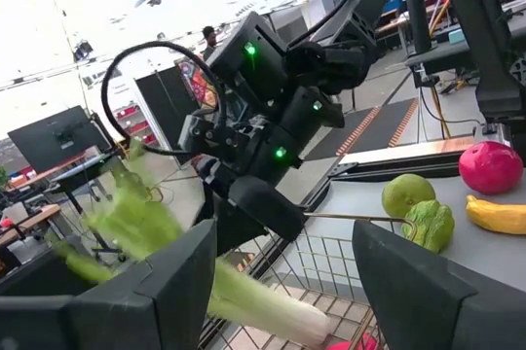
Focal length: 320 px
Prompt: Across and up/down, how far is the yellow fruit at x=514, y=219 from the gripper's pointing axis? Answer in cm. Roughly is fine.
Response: Move 31 centimetres to the right and 13 centimetres down.

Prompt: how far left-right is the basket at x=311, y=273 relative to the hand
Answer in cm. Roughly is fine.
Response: I'd say 8 centimetres to the right.

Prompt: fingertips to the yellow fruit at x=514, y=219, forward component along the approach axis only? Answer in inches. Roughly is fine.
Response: About 10 inches along the axis.

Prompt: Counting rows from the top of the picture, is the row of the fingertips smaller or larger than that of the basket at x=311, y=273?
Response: The row number is smaller for the fingertips.

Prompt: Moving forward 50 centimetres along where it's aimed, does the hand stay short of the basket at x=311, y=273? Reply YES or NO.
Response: NO

